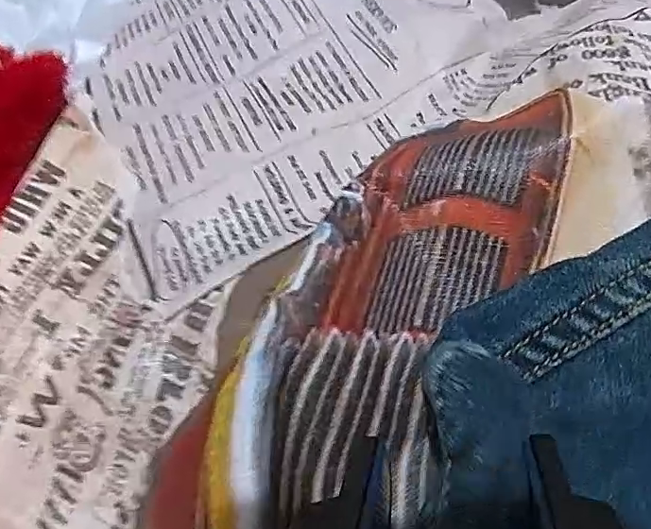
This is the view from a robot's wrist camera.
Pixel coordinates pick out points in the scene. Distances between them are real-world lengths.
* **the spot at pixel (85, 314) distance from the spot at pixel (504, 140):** 132 millimeters
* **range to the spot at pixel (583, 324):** 110 millimeters
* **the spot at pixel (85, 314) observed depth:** 170 millimeters
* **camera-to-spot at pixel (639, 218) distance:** 125 millimeters
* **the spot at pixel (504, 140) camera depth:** 143 millimeters
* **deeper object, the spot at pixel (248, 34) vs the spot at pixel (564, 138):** the spot at pixel (248, 34)
